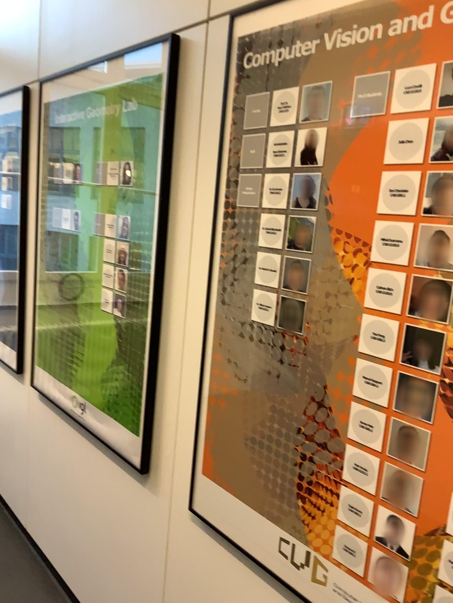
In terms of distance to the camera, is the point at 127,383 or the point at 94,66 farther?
the point at 94,66

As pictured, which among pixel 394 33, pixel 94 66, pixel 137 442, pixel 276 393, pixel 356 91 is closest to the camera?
pixel 394 33

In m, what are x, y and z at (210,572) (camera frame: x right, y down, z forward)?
(-0.04, 0.77, 1.40)

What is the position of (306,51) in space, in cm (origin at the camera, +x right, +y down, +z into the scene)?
(17, -50, 103)

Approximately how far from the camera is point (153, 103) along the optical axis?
1.48m

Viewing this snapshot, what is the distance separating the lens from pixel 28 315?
228 cm

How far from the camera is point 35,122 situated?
2.19 metres

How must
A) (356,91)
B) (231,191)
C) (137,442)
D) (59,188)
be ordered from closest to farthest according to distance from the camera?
(356,91), (231,191), (137,442), (59,188)

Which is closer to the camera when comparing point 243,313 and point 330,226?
point 330,226

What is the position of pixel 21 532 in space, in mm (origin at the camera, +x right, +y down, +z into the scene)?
(-1029, 1198, 2533)

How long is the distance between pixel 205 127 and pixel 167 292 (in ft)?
1.57

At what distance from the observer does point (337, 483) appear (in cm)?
102

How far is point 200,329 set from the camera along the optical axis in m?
1.38

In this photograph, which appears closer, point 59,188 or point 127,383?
point 127,383

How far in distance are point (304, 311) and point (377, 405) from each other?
246mm

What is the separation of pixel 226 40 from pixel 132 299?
31.9 inches

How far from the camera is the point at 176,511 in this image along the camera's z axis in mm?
1505

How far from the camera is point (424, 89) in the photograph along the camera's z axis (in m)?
0.85

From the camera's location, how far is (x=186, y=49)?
4.58ft

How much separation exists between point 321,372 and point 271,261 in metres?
0.27

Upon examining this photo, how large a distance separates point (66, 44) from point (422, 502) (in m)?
1.98

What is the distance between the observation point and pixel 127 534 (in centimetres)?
174

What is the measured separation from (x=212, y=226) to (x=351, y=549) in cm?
82
